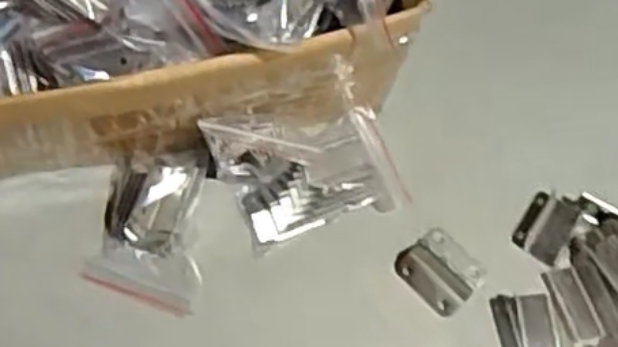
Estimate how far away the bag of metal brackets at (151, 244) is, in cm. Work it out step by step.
Endpoints: (178, 152), (178, 316)
Actual size ≈ 9.6 cm
Size in pixels = 316 - 152 = 164 px
Focal length ≈ 910 px
Distance from the camera = focal length * actual size / size in pixels = 910 * 9.6 / 164 = 53.3 cm
